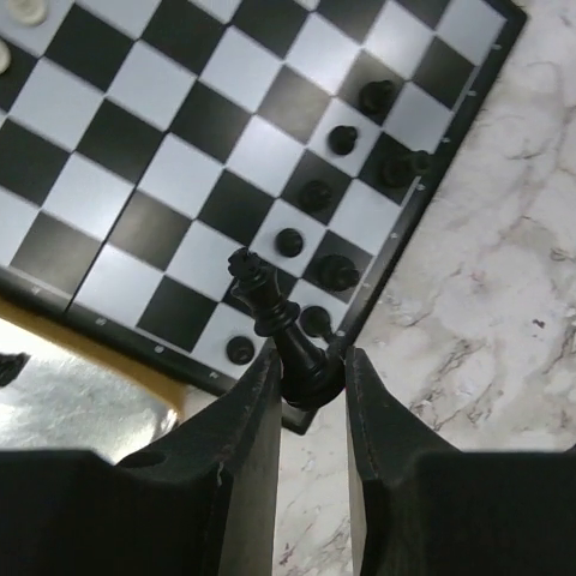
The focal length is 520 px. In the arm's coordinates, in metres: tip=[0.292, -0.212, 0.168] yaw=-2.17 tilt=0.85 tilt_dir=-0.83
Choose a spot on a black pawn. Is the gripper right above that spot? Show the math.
Black pawn: at (291, 239)
Going straight down, the gripper lands at: (314, 359)
Gap right in the picture ≈ 0.017 m, ignoring height (the point only appears left of the landing spot because of the viewpoint)
Gap up in the picture ≈ 0.041 m
Picture right, in the arm's axes = (cos(yaw), sin(yaw)) = (cos(-2.17), sin(-2.17)) = (-0.564, -0.826)
Picture up, in the arm's axes = (-sin(yaw), cos(yaw)) = (0.826, -0.564)
Move = gap right × picture right + gap up × picture up = 0.017 × (-0.564, -0.826) + 0.041 × (0.826, -0.564) = (0.024, -0.037) m
Goal = tip + move = (0.292, -0.212) + (0.024, -0.037) = (0.316, -0.249) m
Distance to move = √(0.024² + (-0.037)²) = 0.044 m
Lined up (within 0.02 m)? 0.044 ≥ 0.02, so no
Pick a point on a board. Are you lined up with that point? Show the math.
Board: at (163, 107)
Going straight down, the gripper lands at: (314, 359)
Gap right in the picture ≈ -0.047 m
Gap up in the picture ≈ 0.106 m
Picture right, in the arm's axes = (cos(yaw), sin(yaw)) = (cos(-2.17), sin(-2.17)) = (-0.564, -0.826)
Picture up, in the arm's axes = (-sin(yaw), cos(yaw)) = (0.826, -0.564)
Move = gap right × picture right + gap up × picture up = -0.047 × (-0.564, -0.826) + 0.106 × (0.826, -0.564) = (0.114, -0.021) m
Goal = tip + move = (0.292, -0.212) + (0.114, -0.021) = (0.406, -0.233) m
Distance to move = √(0.114² + (-0.021)²) = 0.116 m
Lined up (within 0.02 m)? 0.116 ≥ 0.02, so no
